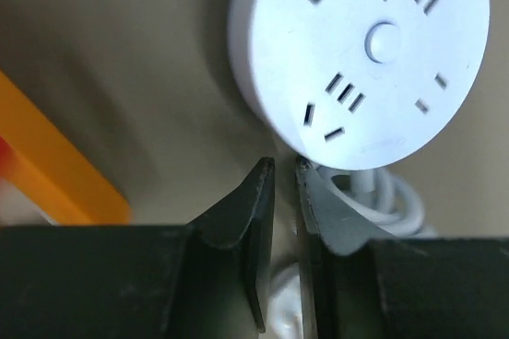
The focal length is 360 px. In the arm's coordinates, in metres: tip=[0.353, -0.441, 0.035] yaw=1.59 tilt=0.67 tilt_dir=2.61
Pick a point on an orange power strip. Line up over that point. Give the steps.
Orange power strip: at (37, 156)
Spot straight below the gripper: (273, 154)
Gap right in the image ≈ -0.081 m
Gap up in the image ≈ 0.023 m
Image right, in the arm's axes = (cos(yaw), sin(yaw)) = (cos(1.59), sin(1.59)) = (-0.019, 1.000)
Image up, in the arm's axes = (-sin(yaw), cos(yaw)) = (-1.000, -0.019)
Move = gap right × image right + gap up × image up = -0.081 × (-0.019, 1.000) + 0.023 × (-1.000, -0.019) = (-0.021, -0.081) m
Target = tip + move = (0.353, -0.441) + (-0.021, -0.081) = (0.332, -0.522) m
Length of the move = √((-0.021)² + (-0.081)²) = 0.084 m
Lined up before the move (within 0.02 m)? 0.084 ≥ 0.02, so no
